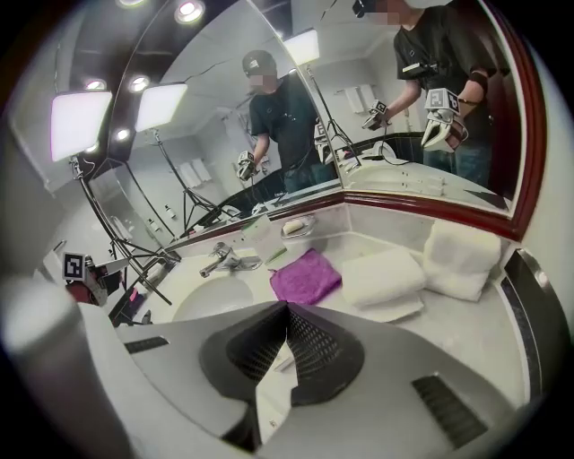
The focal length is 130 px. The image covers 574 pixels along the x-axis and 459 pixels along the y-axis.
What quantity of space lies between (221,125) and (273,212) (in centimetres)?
204.1

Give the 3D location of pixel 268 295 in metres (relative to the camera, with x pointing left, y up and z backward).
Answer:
(0.051, -0.164, -0.333)

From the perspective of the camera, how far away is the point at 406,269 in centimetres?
16.4

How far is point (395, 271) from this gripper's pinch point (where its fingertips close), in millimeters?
189

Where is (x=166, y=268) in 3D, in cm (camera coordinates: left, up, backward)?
(105.2, -30.9, -91.0)

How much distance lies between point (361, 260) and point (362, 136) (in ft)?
6.981

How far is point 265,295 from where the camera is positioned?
33.5 cm

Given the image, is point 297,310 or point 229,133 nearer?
point 297,310

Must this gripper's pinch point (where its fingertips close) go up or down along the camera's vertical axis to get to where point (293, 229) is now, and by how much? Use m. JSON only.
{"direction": "up", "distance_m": 0.063}

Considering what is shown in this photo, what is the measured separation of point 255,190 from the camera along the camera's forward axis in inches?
80.70

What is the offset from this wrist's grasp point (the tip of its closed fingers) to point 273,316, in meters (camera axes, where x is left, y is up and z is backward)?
(0.003, -0.004, 0.023)

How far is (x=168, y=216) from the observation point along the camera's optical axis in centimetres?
126.8

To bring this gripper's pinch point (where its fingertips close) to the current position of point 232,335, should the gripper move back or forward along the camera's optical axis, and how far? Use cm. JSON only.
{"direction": "back", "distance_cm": 5.1}

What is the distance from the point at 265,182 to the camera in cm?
227.5

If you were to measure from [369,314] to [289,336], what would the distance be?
0.533 ft

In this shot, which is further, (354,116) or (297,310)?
(354,116)

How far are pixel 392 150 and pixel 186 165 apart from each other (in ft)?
9.189

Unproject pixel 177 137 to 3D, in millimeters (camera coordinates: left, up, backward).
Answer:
(1595, 1369, -1364)

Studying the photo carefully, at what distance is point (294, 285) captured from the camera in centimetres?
31.0

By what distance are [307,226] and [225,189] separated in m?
2.202

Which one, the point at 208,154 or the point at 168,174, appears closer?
the point at 168,174

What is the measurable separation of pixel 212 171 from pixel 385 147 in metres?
2.569

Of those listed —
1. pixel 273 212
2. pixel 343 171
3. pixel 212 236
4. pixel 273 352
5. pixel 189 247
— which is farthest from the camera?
pixel 189 247

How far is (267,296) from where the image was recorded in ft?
1.087

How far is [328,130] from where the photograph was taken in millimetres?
253

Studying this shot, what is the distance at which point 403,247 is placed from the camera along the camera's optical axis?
0.683 feet

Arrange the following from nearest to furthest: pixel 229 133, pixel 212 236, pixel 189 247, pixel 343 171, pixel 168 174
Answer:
pixel 343 171 < pixel 212 236 < pixel 189 247 < pixel 168 174 < pixel 229 133
